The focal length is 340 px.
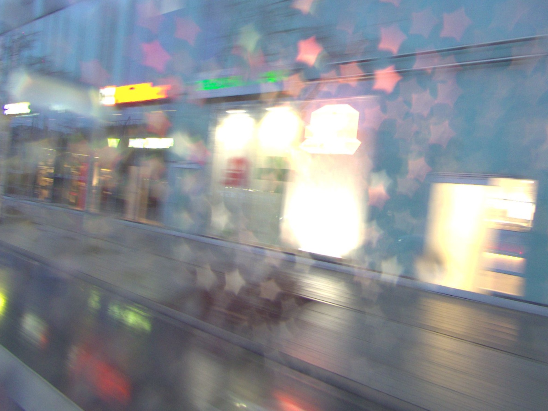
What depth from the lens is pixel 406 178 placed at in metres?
7.39

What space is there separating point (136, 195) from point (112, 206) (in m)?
1.63

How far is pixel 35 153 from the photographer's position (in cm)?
1714

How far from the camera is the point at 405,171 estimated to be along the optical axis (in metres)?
7.45

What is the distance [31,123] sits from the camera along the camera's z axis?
1111 centimetres

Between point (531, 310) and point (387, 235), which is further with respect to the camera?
point (387, 235)

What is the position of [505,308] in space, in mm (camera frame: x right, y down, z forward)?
(4327, 1848, 6230)

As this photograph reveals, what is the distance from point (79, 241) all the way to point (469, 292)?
29.1ft

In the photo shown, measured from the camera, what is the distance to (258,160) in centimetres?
504

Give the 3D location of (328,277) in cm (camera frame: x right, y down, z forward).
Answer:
(120, 151, 731)

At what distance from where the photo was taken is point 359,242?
7.90 metres

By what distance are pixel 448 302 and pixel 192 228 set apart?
295 inches

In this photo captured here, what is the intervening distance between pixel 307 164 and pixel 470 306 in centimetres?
482

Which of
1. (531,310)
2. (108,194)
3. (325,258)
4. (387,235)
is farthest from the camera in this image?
(108,194)

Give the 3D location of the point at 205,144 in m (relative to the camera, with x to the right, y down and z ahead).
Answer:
(-2.18, -1.87, 10.81)

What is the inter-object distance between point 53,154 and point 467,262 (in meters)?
17.3

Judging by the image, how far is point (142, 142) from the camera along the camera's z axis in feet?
41.0

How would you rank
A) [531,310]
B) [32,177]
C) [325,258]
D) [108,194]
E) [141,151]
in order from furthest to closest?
[32,177] → [108,194] → [141,151] → [325,258] → [531,310]

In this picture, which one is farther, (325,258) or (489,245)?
(325,258)

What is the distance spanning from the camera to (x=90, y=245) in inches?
302

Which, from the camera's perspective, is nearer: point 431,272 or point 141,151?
point 431,272

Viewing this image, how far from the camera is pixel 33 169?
672 inches

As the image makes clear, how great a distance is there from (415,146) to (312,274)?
3501 mm
